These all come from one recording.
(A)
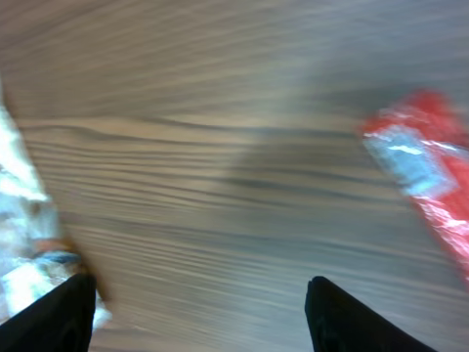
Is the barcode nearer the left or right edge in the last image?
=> right
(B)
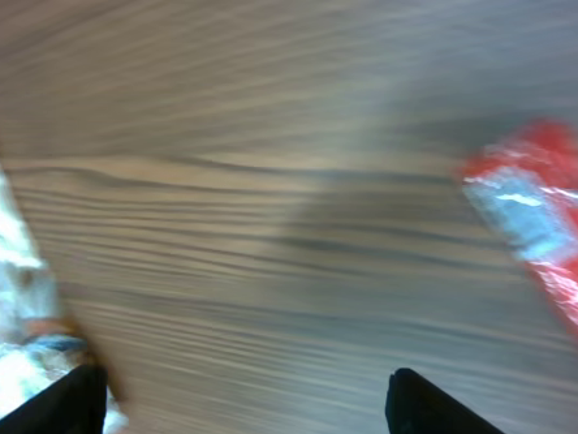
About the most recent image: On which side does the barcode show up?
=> right
